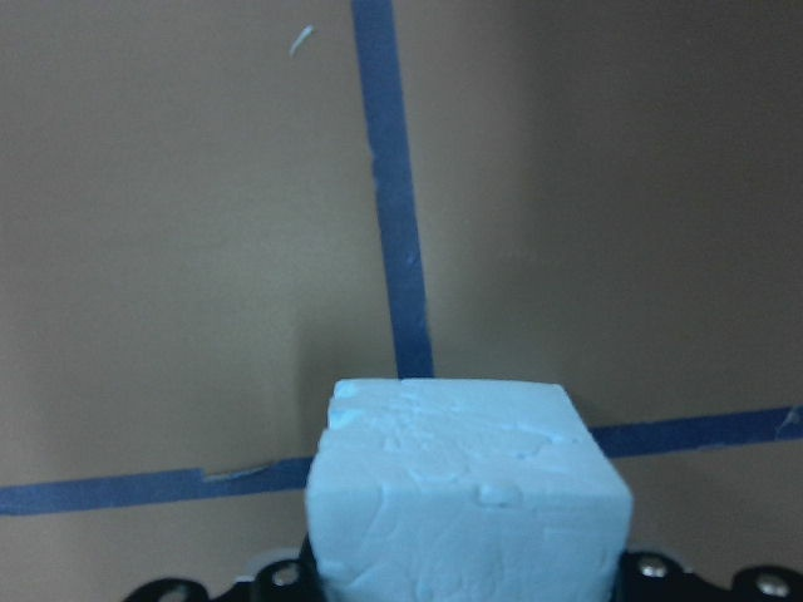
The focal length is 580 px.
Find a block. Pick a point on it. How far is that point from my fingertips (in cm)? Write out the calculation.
Where the fingertips would meet: pixel (449, 511), depth ≈ 16.0 cm
Block: pixel (456, 489), depth ≈ 10.6 cm
Ahead = object depth − fingertip depth = 10.6 − 16.0 = -5.4 cm
Right of the fingertips ≈ -0.3 cm
Down from the fingertips ≈ -2.3 cm
Distance = √(ahead² + right² + down²) = √((-5.4)² + (-0.3)² + (-2.3)²) = 5.9 cm
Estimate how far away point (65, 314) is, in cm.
15.8
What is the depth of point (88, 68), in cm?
14.4
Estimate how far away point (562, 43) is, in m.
0.140
